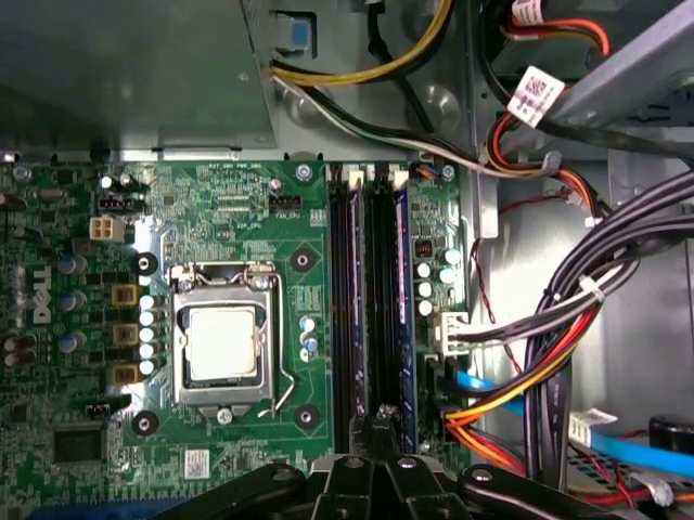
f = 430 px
Prompt: Say the depth of the green motherboard seen at column 217, row 217. Report lengths in millimetres.
Response: Looks like 207 millimeters.

Prompt: Locate the silver processor socket with one point.
Response: column 222, row 345

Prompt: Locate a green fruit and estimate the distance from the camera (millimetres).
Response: I'd need a view that shows the green fruit, and this one doesn't.

